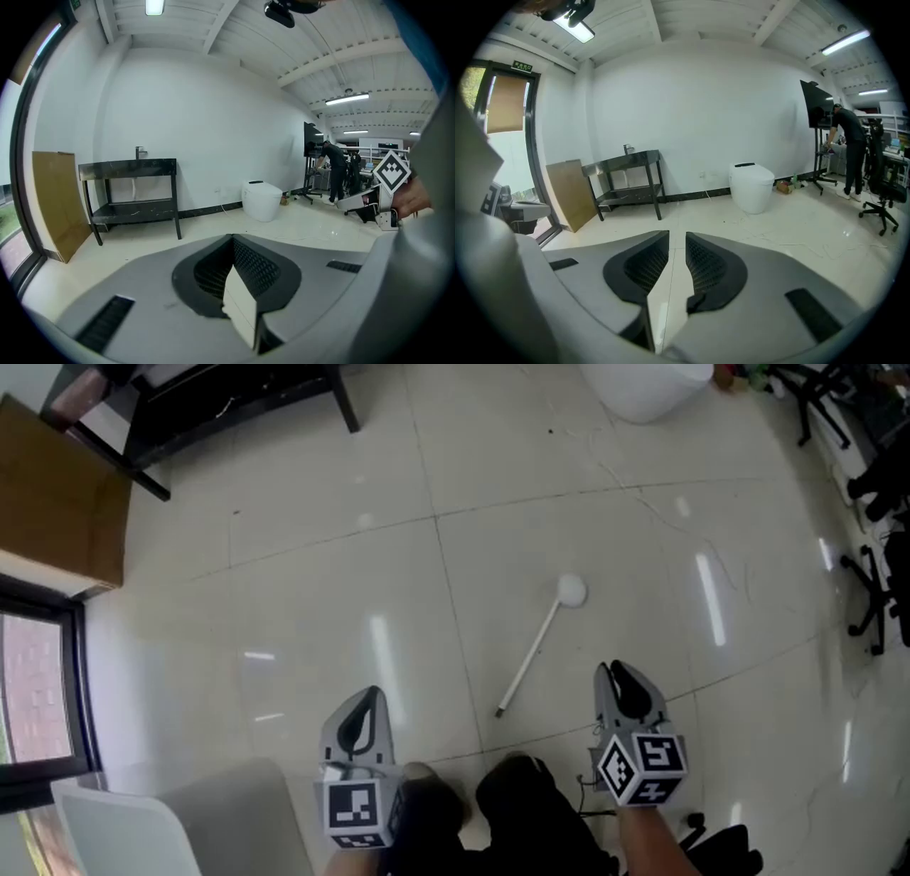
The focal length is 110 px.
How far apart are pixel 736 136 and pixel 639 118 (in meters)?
1.50

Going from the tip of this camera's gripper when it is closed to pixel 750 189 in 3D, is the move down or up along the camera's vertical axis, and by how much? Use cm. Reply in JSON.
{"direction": "down", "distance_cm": 6.0}

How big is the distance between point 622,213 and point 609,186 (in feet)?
1.90

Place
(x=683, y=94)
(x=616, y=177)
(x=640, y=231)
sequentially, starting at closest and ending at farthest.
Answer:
(x=640, y=231)
(x=683, y=94)
(x=616, y=177)

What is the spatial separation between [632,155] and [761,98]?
6.973 ft

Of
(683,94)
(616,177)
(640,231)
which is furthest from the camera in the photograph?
(616,177)

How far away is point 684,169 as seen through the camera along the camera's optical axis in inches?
64.84

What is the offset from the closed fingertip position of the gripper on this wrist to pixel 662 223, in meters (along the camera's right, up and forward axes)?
(-0.211, -0.504, 1.165)

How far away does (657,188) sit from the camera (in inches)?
57.87

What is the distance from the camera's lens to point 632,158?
1105 millimetres

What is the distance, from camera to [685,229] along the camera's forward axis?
3.609ft

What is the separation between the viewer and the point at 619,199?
4.172 ft

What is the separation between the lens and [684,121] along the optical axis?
1.45 m

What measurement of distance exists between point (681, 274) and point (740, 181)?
3.580ft

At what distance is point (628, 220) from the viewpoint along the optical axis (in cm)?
142.1

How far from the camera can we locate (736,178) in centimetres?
121.9

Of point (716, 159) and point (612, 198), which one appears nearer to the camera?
point (612, 198)

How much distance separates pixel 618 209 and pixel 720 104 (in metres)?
2.44

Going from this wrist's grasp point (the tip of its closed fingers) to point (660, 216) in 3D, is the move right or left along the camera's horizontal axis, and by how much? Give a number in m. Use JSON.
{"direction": "left", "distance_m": 0.252}

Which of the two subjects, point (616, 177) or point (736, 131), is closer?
point (736, 131)

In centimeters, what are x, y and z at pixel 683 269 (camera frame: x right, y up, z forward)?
(1.8, -67.5, 66.5)

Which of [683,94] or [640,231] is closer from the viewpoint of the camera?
[640,231]

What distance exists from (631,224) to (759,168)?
183.2cm

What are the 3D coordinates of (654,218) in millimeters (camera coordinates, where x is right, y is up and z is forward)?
(-366, -544, 1398)

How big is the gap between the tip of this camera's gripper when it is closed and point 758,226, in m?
1.21

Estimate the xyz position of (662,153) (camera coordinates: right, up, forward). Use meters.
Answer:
(-0.267, 0.392, 1.598)

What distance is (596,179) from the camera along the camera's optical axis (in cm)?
154.5
